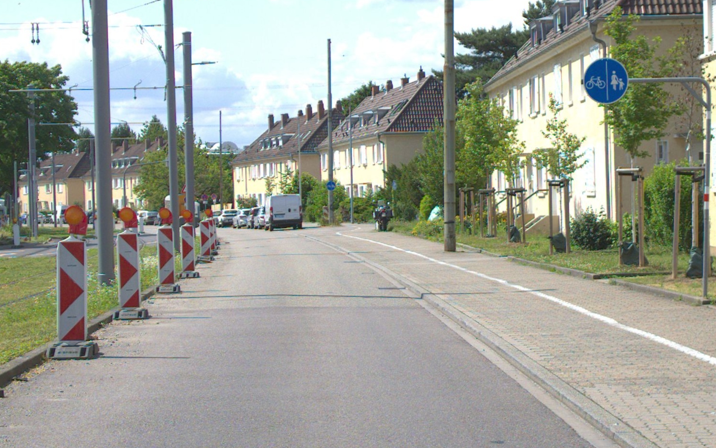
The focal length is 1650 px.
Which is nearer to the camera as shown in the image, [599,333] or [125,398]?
[125,398]

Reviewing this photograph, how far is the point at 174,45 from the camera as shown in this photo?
170ft

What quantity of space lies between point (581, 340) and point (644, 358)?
1914mm

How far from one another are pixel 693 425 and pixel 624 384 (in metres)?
2.36

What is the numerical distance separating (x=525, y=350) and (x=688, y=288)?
27.9ft

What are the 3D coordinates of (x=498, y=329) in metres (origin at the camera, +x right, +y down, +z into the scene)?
(1.59, 1.19, 18.66)

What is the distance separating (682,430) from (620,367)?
3643 millimetres

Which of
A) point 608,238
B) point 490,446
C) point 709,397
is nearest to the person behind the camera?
point 490,446

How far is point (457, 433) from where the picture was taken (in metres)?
11.2

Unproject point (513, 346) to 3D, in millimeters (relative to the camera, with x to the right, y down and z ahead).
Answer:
(1575, 1223, 16653)

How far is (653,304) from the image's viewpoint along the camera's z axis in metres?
21.9

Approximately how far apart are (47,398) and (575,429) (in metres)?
4.39

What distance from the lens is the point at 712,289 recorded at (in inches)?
948

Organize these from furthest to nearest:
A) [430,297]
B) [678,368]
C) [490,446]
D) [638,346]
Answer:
[430,297] > [638,346] > [678,368] > [490,446]

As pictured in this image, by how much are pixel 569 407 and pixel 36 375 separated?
16.8 feet

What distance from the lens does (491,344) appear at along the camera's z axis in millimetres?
17617

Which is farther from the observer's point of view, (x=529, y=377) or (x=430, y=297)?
(x=430, y=297)

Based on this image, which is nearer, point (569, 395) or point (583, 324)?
point (569, 395)

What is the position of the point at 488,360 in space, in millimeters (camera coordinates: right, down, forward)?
(1257, 1307, 15857)

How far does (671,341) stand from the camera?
54.8ft

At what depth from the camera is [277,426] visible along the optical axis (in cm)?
1148

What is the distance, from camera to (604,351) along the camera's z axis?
15.8 meters

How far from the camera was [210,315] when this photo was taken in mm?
22705
